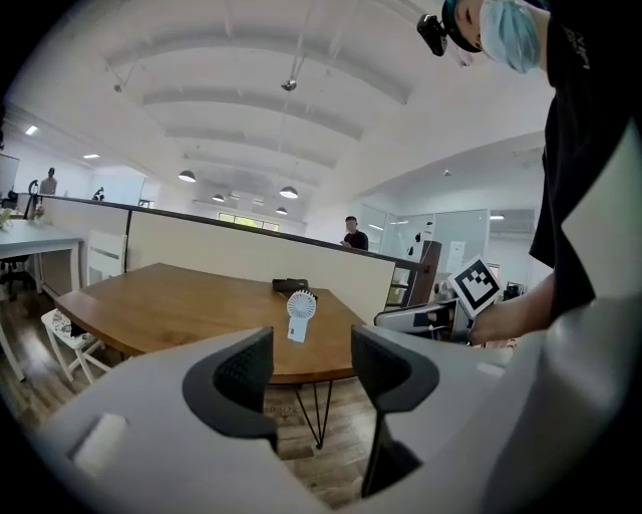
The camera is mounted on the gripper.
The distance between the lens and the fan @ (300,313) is 361 mm.
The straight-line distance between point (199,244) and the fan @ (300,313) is 671 mm.
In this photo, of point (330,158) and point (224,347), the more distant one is point (330,158).
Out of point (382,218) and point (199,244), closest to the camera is point (199,244).
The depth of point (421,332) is 183 mm.
